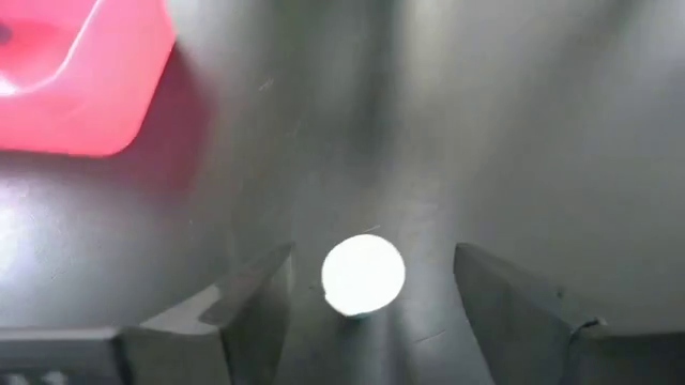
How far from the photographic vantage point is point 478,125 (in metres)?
0.247

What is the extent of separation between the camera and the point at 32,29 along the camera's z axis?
0.262 meters

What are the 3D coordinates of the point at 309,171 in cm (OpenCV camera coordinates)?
(-2.4, -1.6, 23.7)

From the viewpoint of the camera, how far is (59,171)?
9.45 inches

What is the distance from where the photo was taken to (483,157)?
0.237 metres

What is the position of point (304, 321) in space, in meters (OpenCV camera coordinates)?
(-0.024, 0.073, 0.201)

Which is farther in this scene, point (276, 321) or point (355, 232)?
point (355, 232)

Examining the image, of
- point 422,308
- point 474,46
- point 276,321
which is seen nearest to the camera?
point 276,321

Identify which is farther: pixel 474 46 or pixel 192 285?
pixel 474 46

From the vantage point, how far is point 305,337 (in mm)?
198

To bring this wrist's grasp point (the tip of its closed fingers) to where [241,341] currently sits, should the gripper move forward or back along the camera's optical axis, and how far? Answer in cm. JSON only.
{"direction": "back", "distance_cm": 4.6}

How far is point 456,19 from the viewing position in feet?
0.934

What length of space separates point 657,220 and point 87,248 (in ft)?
1.198

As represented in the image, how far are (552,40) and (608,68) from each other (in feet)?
0.153

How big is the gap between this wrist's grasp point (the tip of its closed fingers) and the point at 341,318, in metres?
0.106

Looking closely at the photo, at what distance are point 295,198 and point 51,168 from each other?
0.175 meters

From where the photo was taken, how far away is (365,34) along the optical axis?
28.0 centimetres

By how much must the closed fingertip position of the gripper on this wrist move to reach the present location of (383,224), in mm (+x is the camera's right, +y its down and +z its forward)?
(14, -1, 112)

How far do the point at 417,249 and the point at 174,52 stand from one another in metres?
0.244

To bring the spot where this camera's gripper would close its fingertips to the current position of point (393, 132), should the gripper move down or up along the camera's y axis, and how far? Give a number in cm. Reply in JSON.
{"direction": "up", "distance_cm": 6.4}

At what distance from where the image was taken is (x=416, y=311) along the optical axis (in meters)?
0.201

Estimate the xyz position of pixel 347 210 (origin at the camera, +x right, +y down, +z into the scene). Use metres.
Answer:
(0.001, 0.010, 0.226)

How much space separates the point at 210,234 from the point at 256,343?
6.51 inches

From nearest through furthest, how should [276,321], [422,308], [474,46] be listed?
1. [276,321]
2. [422,308]
3. [474,46]

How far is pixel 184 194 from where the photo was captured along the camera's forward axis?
23.3 cm

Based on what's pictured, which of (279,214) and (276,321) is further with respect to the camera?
(279,214)

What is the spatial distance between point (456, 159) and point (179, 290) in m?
0.197
